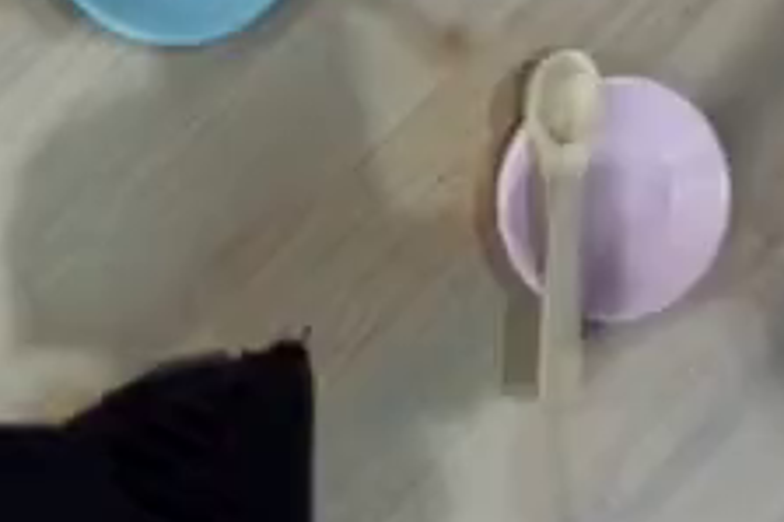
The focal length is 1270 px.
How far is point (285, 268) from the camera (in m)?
0.408
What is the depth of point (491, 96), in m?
0.413
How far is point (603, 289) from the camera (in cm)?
42.0
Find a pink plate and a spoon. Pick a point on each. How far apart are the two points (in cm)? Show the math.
Pink plate: at (656, 201), depth: about 42.1 cm
Spoon: at (561, 82), depth: about 40.3 cm
Gap across the image: about 5.0 cm
Depth gap = 42.1 - 40.3 = 1.8 cm
Straight-line distance = sqrt(gap across the image^2 + depth gap^2) = sqrt(5.0^2 + 1.8^2) = 5.3 cm
